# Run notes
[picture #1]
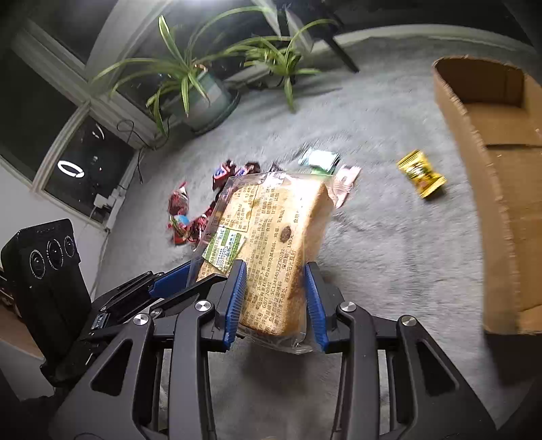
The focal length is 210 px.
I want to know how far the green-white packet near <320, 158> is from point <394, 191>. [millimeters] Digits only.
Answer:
95
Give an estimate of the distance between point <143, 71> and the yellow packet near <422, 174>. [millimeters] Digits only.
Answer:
462
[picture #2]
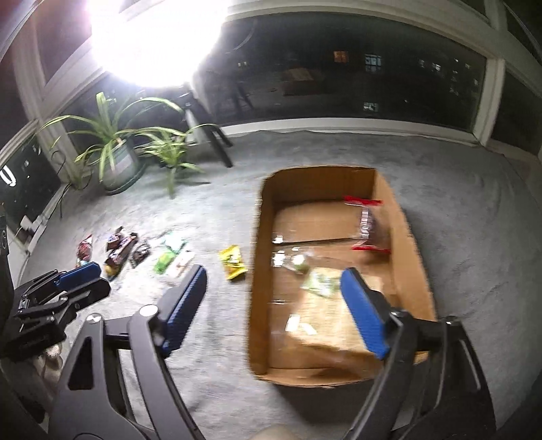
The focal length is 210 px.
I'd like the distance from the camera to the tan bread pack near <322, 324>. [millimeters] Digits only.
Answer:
141
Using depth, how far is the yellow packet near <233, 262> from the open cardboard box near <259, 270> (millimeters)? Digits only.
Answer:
68
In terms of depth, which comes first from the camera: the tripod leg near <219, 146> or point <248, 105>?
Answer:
tripod leg near <219, 146>
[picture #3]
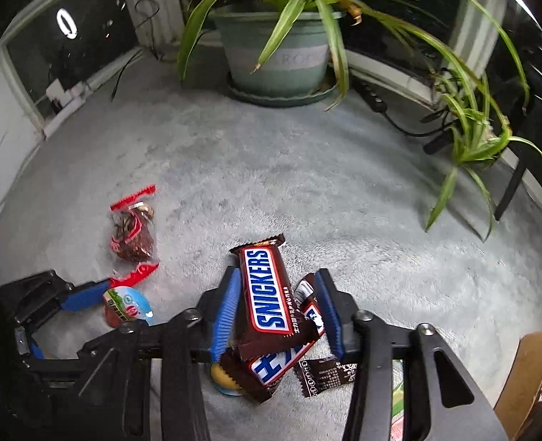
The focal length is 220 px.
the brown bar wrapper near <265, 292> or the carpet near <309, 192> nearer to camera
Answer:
brown bar wrapper
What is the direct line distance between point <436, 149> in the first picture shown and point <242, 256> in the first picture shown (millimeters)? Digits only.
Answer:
210
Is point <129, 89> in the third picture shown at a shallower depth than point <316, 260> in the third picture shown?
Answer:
No
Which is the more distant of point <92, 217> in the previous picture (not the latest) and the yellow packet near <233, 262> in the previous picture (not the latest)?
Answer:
point <92, 217> in the previous picture (not the latest)
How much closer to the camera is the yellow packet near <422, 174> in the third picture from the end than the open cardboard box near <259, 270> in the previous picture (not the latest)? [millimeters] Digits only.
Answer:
58
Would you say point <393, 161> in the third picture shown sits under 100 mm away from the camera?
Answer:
No
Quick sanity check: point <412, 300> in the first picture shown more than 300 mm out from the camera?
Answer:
No
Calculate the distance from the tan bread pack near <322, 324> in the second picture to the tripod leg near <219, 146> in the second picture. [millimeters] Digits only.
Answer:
370
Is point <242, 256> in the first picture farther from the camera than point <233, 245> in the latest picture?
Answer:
No
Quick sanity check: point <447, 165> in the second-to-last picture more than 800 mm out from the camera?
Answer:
No
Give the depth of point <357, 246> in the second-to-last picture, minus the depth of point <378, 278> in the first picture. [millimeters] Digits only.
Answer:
96
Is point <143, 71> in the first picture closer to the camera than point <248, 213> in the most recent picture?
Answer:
No
